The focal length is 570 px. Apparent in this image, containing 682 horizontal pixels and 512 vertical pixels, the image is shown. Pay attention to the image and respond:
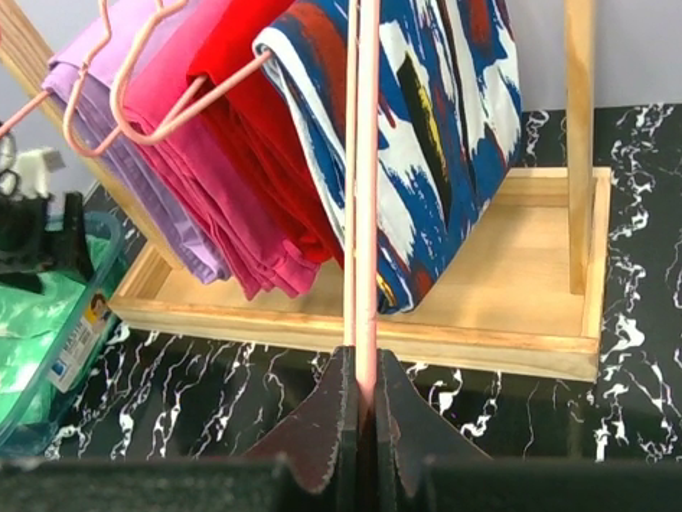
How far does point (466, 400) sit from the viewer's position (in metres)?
0.536

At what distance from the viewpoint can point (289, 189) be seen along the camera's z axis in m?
0.453

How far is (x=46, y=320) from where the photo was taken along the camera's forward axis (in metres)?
0.731

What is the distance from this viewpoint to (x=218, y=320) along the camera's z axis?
65.2 centimetres

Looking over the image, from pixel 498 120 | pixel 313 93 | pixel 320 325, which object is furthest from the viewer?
pixel 320 325

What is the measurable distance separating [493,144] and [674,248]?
237mm

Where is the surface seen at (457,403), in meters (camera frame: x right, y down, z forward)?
(0.114, 0.143, 0.537)

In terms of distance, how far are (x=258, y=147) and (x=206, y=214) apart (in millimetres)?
87

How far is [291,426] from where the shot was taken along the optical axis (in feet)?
0.300

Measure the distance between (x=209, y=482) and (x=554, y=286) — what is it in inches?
23.33

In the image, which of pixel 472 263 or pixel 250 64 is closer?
pixel 250 64

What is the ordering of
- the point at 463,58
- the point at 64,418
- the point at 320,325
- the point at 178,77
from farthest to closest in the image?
1. the point at 64,418
2. the point at 320,325
3. the point at 463,58
4. the point at 178,77

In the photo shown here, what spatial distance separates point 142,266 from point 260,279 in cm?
28.7

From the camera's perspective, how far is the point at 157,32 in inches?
17.59

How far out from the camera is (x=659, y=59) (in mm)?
676

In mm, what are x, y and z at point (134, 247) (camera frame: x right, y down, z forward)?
(-306, -12, 858)

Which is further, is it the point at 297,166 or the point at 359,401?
the point at 297,166

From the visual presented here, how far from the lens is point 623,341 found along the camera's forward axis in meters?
0.523

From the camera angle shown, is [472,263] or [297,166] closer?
[297,166]

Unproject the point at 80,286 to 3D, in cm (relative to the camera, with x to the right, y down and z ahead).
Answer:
(-33.2, 3.9, 73.4)

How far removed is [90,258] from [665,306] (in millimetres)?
651

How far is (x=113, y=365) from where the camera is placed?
2.348 feet

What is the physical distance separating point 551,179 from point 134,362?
1.786 feet
